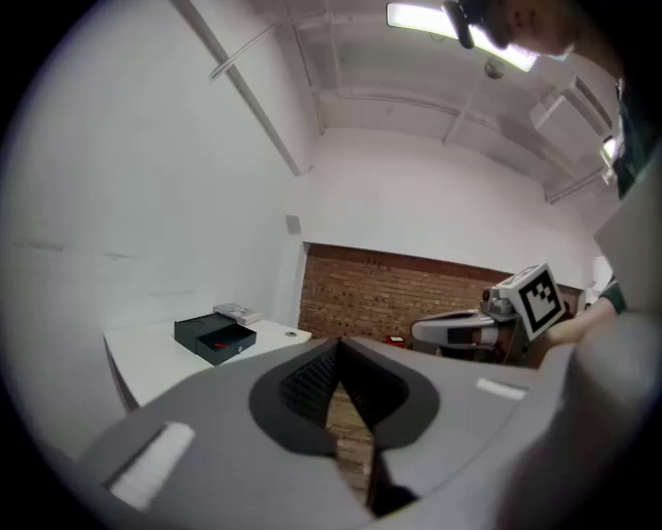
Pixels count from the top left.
- Check if the spot at 196,318 is closer to camera than the spot at 364,330.
- Yes.
- How much distance separates the camera from the box at pixel 214,340 (m)?
- 0.51 m.
- The box at pixel 214,340 is how far from the spot at 211,231 (m)?
- 0.58 m.
- how far away is the spot at 453,276 from the camera in this shot
Measure in m.
- 1.56 m.
- How far off is the spot at 309,304 from whoever took this picture (m)?
- 1.78 m.
- Work out which of the spot at 244,270 and the spot at 275,257 is closer to the camera.
- The spot at 244,270.
- At what distance from the camera does the spot at 211,231 appear (m)?
- 0.74 m.
